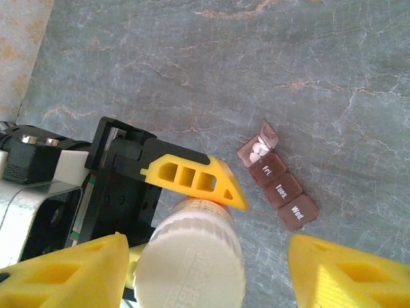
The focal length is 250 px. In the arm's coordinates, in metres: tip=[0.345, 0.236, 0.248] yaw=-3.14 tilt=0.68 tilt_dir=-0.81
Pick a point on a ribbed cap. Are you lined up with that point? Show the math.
Ribbed cap: at (189, 263)
Where the gripper would land if lowered vertically: (208, 245)
Error right in the picture ≈ -0.004 m
Error up in the picture ≈ -0.005 m
Picture right, in the arm's axes = (cos(yaw), sin(yaw)) = (cos(-3.14), sin(-3.14)) = (-1.000, -0.002)
Picture up, in the arm's axes = (-sin(yaw), cos(yaw)) = (0.002, -1.000)
Move = error right × picture right + error up × picture up = -0.004 × (-1.000, -0.002) + (-0.005) × (0.002, -1.000) = (0.004, 0.005) m
New position = tip + move = (0.345, 0.236) + (0.004, 0.005) = (0.349, 0.241) m
Distance to move = √(0.004² + 0.005²) = 0.006 m
Lined up (within 0.02 m)? 0.006 < 0.02, so yes
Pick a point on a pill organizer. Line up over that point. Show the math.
Pill organizer: at (278, 182)
Where the gripper would land if lowered vertically: (208, 245)
Error right in the picture ≈ -0.023 m (measured parallel to the ground, though from here the point appears right of the landing spot)
Error up in the picture ≈ 0.005 m
Picture right, in the arm's axes = (cos(yaw), sin(yaw)) = (cos(-3.14), sin(-3.14)) = (-1.000, -0.002)
Picture up, in the arm's axes = (-sin(yaw), cos(yaw)) = (0.002, -1.000)
Move = error right × picture right + error up × picture up = -0.023 × (-1.000, -0.002) + 0.005 × (0.002, -1.000) = (0.023, -0.005) m
New position = tip + move = (0.345, 0.236) + (0.023, -0.005) = (0.368, 0.231) m
Distance to move = √(0.023² + (-0.005)²) = 0.024 m
Lined up before moving (within 0.02 m)? 0.024 ≥ 0.02, so no
